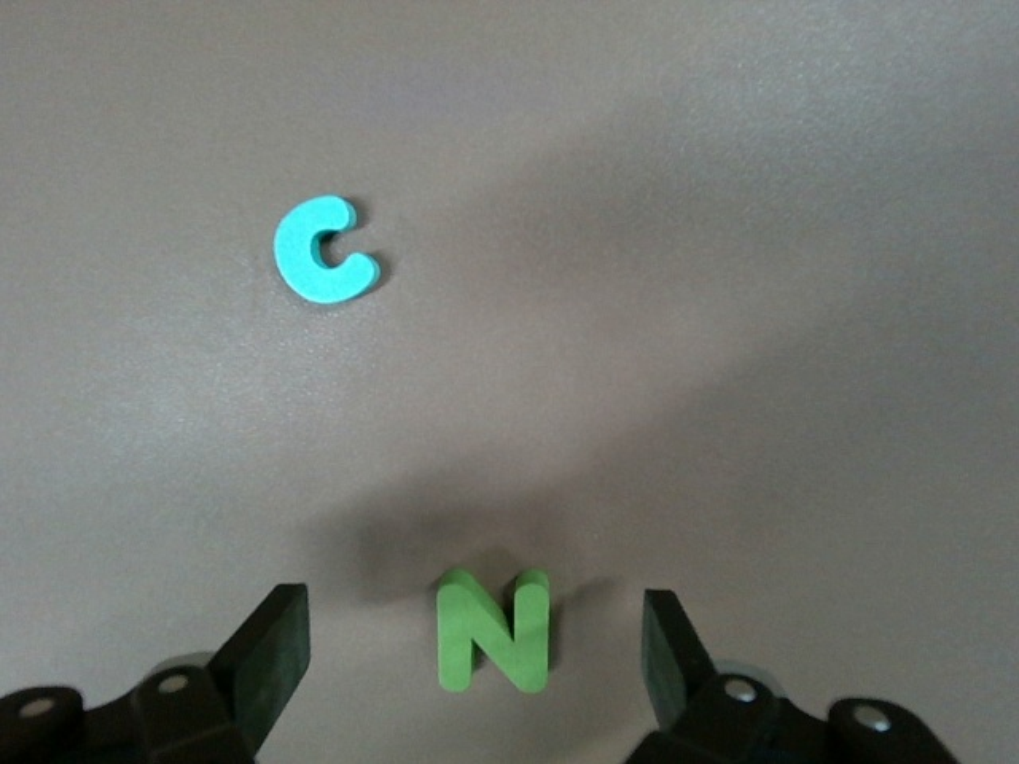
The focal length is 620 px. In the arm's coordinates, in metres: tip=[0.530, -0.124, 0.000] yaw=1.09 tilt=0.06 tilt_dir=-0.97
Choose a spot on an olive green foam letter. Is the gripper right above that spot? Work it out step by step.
Olive green foam letter: at (472, 619)
Spot straight below the gripper: (475, 622)
Offset right in the picture ≈ -0.001 m
Offset up in the picture ≈ 0.003 m
Picture right, in the arm's axes = (cos(yaw), sin(yaw)) = (cos(1.09), sin(1.09)) = (0.462, 0.887)
Picture up, in the arm's axes = (-sin(yaw), cos(yaw)) = (-0.887, 0.462)
Move = offset right × picture right + offset up × picture up = -0.001 × (0.462, 0.887) + 0.003 × (-0.887, 0.462) = (-0.003, 0.000) m
Goal = tip + move = (0.530, -0.124) + (-0.003, 0.000) = (0.527, -0.124) m
Distance to move = √((-0.003)² + 0.000²) = 0.003 m
Lined up (within 0.02 m)? 0.003 < 0.02, so yes
